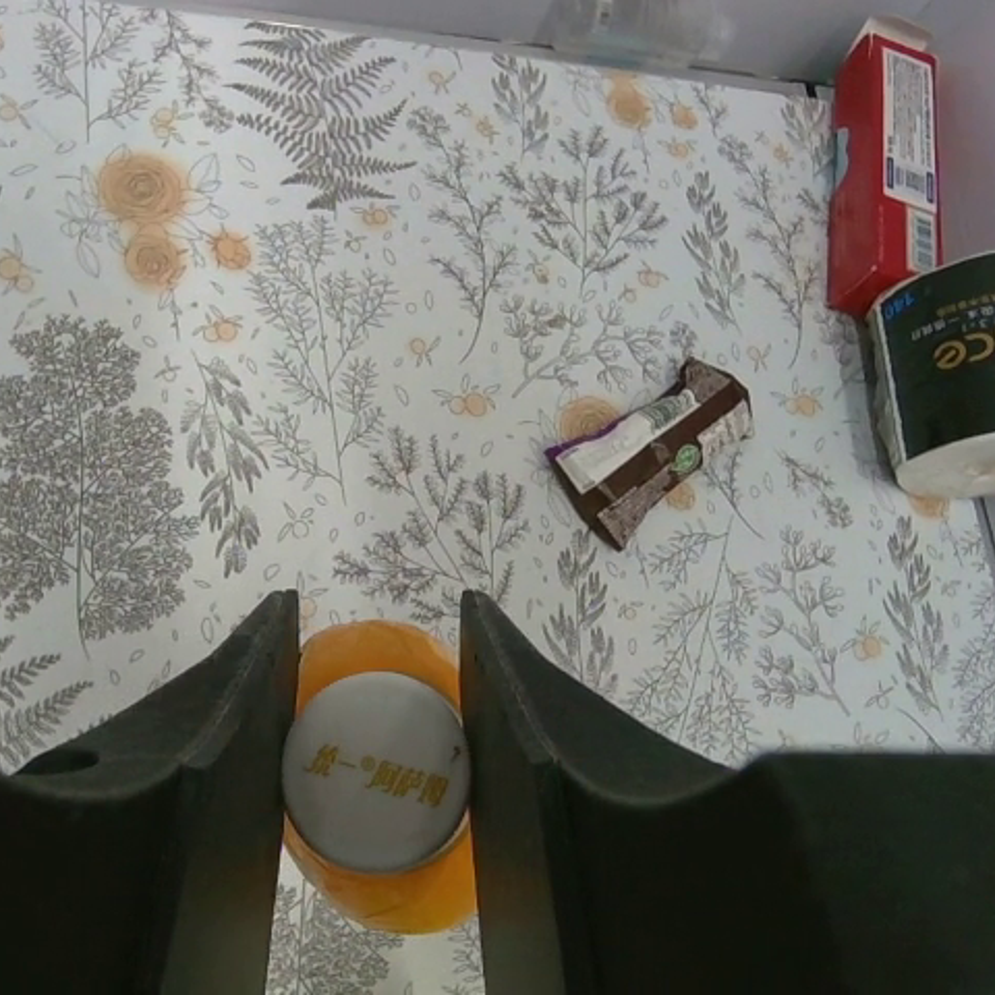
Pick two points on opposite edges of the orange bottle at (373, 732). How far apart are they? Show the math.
Real span ≈ 5.2 cm
Endpoints: (368, 622), (383, 928)
Apparent span = √((383 - 368)² + (928 - 622)²) = 306 px
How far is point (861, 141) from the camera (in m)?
0.501
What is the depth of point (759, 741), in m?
0.405
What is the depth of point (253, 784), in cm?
9.7
